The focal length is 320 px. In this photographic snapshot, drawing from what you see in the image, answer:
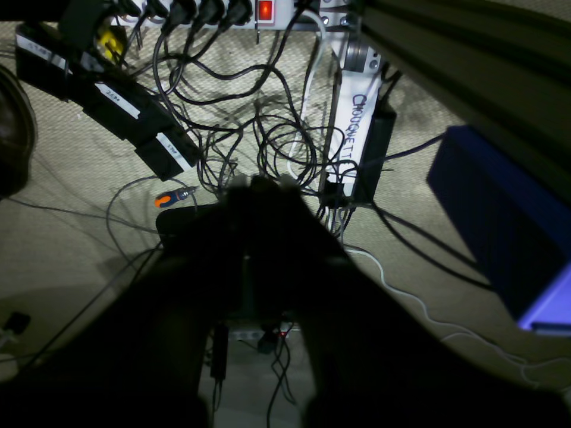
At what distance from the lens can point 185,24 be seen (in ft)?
1.58

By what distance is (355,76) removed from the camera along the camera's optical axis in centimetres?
57.9

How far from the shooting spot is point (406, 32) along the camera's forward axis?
1.048 feet

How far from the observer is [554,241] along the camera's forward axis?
12.8 centimetres

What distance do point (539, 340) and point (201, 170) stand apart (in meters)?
1.29

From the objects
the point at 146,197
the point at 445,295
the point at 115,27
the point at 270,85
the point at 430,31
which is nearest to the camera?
the point at 430,31

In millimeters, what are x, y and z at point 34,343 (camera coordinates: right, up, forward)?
(-968, -500, 1168)

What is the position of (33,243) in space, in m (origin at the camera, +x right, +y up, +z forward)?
(-0.711, -0.083, 0.858)

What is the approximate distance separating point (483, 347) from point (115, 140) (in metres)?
1.37

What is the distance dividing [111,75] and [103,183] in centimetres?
27.3

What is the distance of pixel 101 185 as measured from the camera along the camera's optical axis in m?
0.74

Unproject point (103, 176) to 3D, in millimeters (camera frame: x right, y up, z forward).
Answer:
(-427, 87, 727)

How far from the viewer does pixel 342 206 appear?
2.441ft

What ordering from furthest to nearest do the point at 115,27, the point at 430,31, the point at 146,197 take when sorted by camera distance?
the point at 146,197
the point at 115,27
the point at 430,31

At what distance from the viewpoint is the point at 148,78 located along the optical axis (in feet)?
1.94

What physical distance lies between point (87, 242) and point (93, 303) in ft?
0.91

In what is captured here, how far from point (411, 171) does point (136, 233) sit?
27.59 inches

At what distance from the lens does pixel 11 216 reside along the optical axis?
802 mm

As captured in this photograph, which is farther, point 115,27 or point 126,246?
point 126,246

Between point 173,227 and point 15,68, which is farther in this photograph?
point 173,227

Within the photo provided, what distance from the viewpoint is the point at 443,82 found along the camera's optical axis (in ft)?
0.82

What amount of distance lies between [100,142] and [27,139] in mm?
153

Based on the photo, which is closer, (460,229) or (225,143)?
(460,229)
